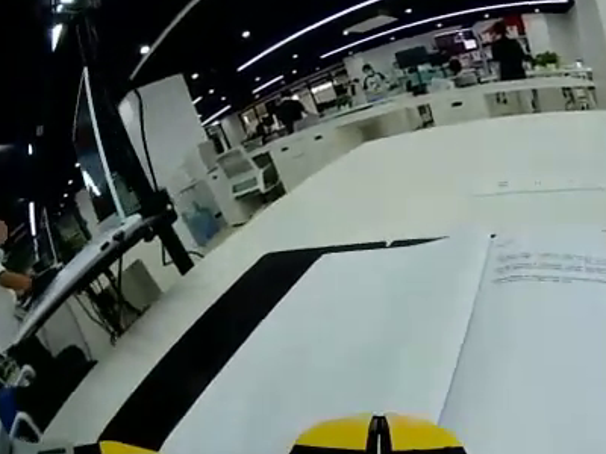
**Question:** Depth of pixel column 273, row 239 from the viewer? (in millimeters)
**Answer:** 483 mm

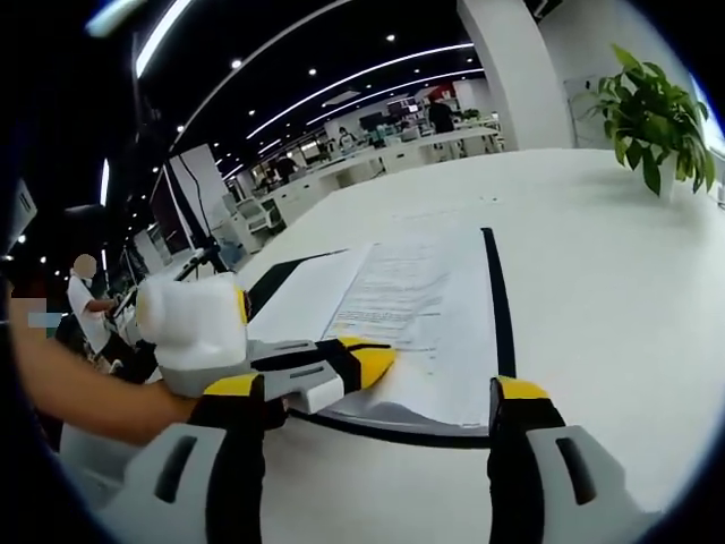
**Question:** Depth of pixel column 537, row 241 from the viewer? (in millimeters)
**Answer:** 274 mm

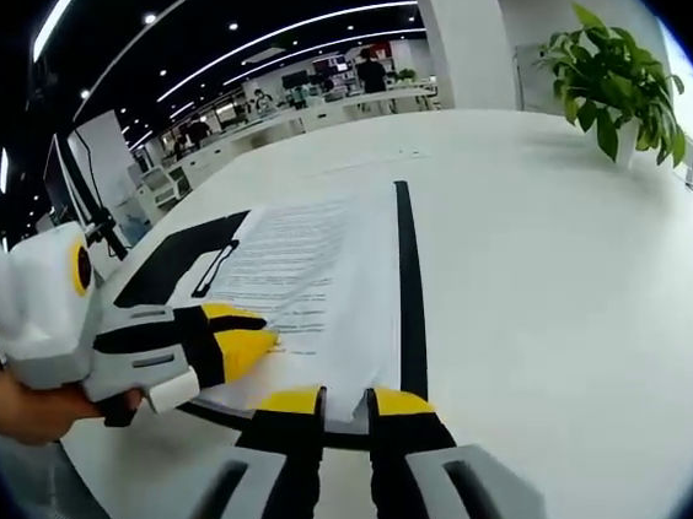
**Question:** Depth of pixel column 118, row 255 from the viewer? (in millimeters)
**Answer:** 535 mm

